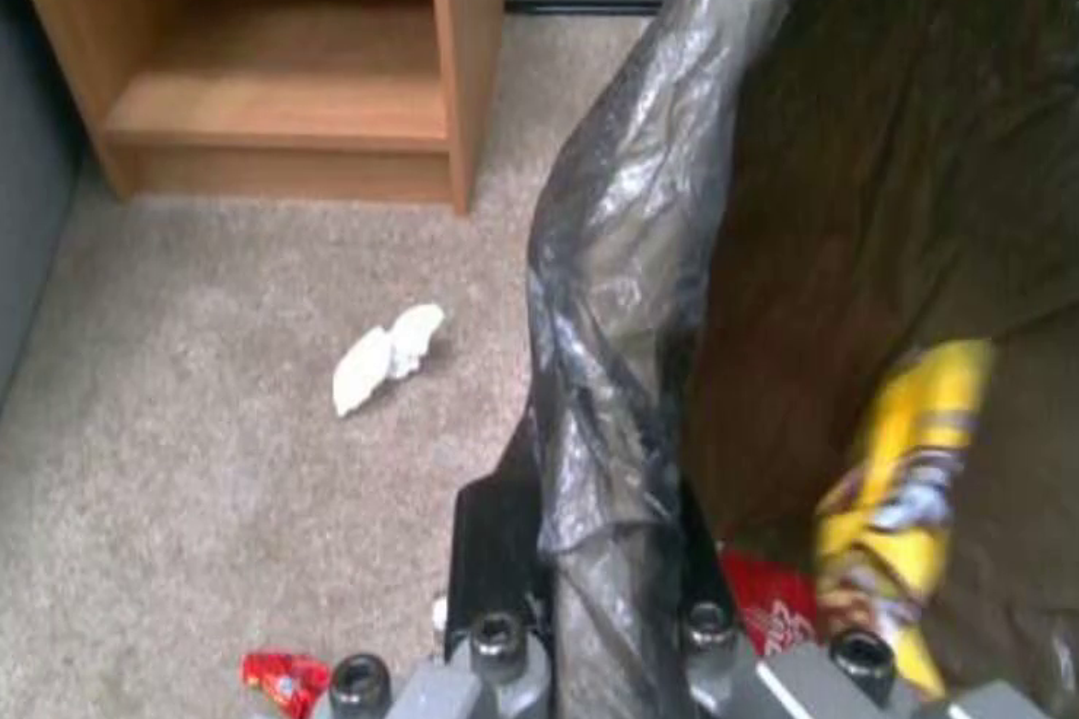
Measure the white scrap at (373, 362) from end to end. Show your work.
True span ≈ 11.0 cm
Opposite edges: (333, 387), (442, 320)
Span in pixels = √((442 - 333)² + (387 - 320)²) = 128 px
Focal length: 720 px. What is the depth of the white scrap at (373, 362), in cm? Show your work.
Depth = focal length · true span / span in pixels = 720 · 11.0 / 128 = 61.9 cm
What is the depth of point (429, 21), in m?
0.849
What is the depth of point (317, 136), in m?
0.746
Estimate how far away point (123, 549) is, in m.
0.593
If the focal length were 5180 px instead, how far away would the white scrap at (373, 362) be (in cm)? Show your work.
Depth = focal length · true span / span in pixels = 5180 · 11.0 / 128 = 445.2 cm
